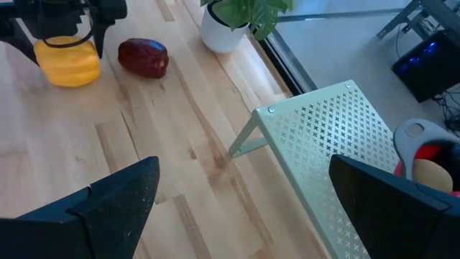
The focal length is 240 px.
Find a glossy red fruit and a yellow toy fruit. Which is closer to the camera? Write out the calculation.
Glossy red fruit: pixel (142, 53), depth ≈ 39.4 cm
Yellow toy fruit: pixel (69, 64), depth ≈ 34.6 cm
Depths: 34.6 < 39.4
Closer: yellow toy fruit
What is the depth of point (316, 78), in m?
1.99
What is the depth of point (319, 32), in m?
2.33
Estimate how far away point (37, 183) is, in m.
0.31
